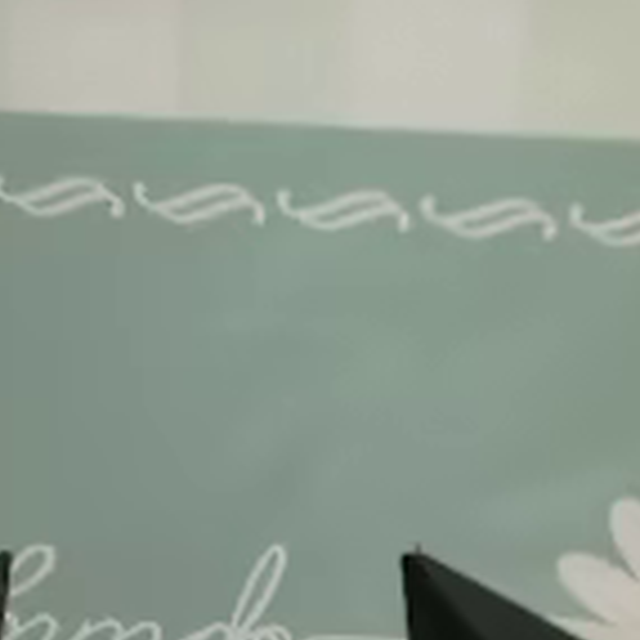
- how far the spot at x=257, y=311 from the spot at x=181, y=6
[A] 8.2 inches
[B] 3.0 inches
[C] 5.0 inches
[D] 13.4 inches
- B
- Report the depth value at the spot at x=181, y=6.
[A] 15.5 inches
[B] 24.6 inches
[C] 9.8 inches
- C
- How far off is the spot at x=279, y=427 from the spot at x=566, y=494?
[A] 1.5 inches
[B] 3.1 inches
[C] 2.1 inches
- B
